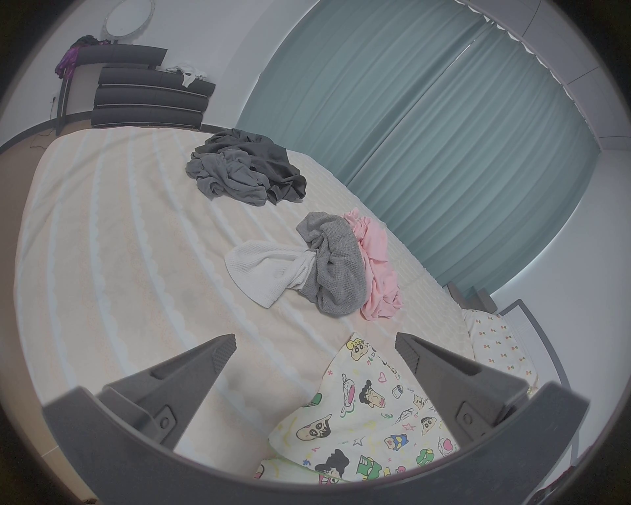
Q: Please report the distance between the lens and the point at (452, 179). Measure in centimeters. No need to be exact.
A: ~104 cm
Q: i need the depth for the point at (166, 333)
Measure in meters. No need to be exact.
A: ~0.14 m
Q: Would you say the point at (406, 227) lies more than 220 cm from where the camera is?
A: no
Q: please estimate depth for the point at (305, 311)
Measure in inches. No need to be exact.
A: ~11 in
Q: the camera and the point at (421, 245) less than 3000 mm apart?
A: yes
